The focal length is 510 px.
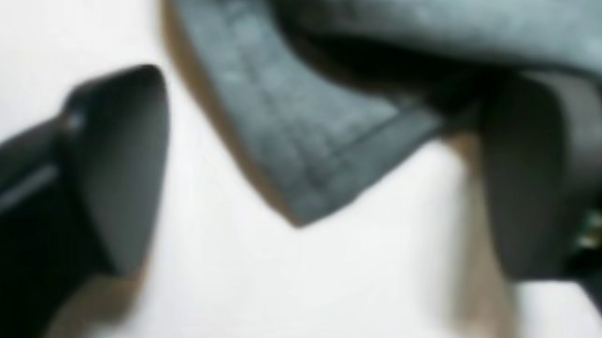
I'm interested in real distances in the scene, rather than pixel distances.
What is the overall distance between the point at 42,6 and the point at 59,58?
0.042 feet

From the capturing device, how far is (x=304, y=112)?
0.10 metres

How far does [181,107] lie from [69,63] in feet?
0.09

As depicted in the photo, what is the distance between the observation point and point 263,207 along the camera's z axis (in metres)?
0.12

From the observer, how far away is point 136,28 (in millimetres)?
117

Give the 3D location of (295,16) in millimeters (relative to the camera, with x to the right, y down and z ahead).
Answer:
(-1, -30, 98)

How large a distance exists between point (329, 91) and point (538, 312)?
2.75 inches

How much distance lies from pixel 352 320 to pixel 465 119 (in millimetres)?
54

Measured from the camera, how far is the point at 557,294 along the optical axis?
0.11 metres

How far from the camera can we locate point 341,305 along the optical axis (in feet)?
0.40

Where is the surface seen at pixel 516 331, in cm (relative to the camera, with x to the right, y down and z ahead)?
(4.9, 3.7, 11.6)

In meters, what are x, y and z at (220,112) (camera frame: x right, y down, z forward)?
(-0.018, -0.013, 0.117)

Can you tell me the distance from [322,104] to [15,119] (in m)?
0.07

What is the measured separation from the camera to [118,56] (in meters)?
0.12

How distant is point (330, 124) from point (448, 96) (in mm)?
24

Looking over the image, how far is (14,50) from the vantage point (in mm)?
120

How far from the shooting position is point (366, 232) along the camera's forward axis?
118 millimetres

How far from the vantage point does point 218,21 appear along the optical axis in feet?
0.32
